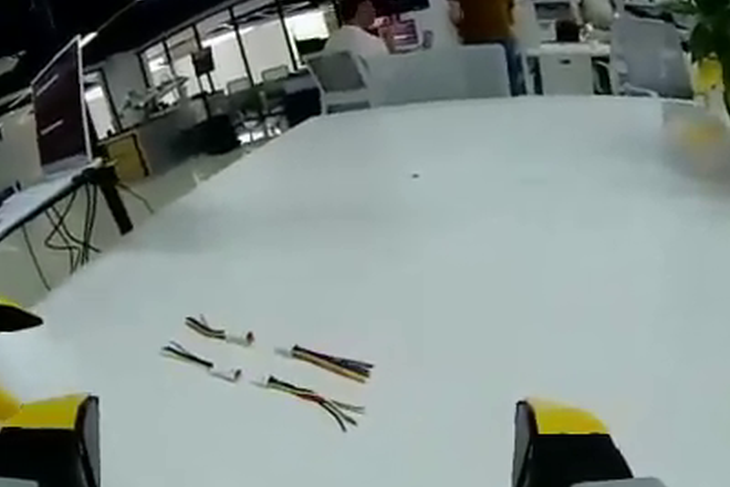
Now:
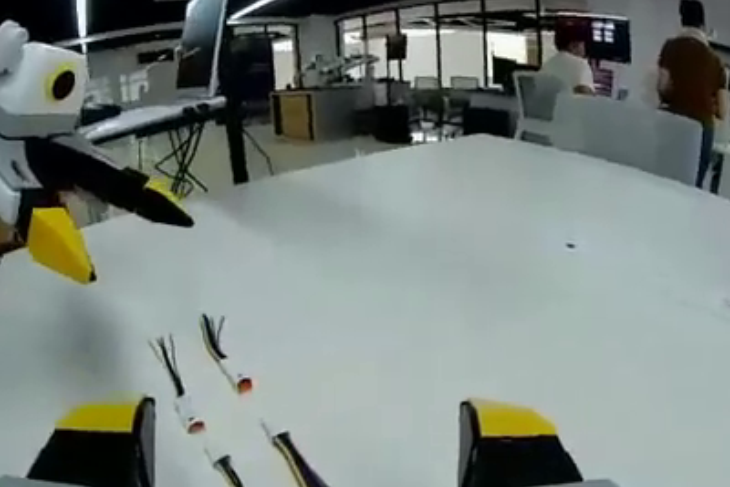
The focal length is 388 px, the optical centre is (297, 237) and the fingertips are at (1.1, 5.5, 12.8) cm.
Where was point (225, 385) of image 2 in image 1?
[234, 347]
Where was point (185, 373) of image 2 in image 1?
[202, 354]
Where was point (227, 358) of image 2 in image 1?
[224, 331]
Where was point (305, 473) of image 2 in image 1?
[325, 358]
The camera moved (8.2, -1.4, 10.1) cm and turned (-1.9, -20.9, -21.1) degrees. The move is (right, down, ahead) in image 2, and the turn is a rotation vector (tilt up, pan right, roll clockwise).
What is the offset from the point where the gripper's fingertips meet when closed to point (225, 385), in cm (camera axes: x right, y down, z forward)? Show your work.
Match in image 1: (234, 347)
Lens distortion: small
Without the rotation = (234, 347) rotated by (1.9, 20.9, 21.1) degrees = (341, 329)
Shift in x = 341 − 225 = 116 px
Pixels from centre = 341 − 297 = 44 px
Depth = (focal length × move right − pixels from centre × move ahead) ÷ shift = (388 × 8.2 − 44 × 10.1) ÷ 116 = (3181.6 − 444.4) ÷ 116 = 2737.2 ÷ 116 = 23.6 cm
Right of the camera ≈ -4.7 cm
Down from the camera ≈ 9.7 cm
Offset = (right, down, depth) − fingertips = (-4.7, 9.7, 23.6) − (1.1, 5.5, 12.8) = (-5.8, 4.2, 10.8) cm
Is that point where the fingertips would close? no
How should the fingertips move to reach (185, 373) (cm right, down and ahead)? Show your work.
Match in image 1: (202, 354)
Lens distortion: small
Without the rotation = (202, 354) rotated by (1.9, 20.9, 21.1) degrees = (311, 321)
Shift in x = 311 − 185 = 126 px
Pixels from centre = 311 − 297 = 14 px
Depth = (focal length × move right − pixels from centre × move ahead) ÷ shift = (388 × 8.2 − 14 × 10.1) ÷ 126 = (3181.6 − 141.4) ÷ 126 = 3040.2 ÷ 126 = 24.1 cm
Right of the camera ≈ -7.6 cm
Down from the camera ≈ 9.1 cm
Offset = (right, down, depth) − fingertips = (-7.6, 9.1, 24.1) − (1.1, 5.5, 12.8) = (-8.7, 3.6, 11.3) cm
Is that point where the fingertips would close? no
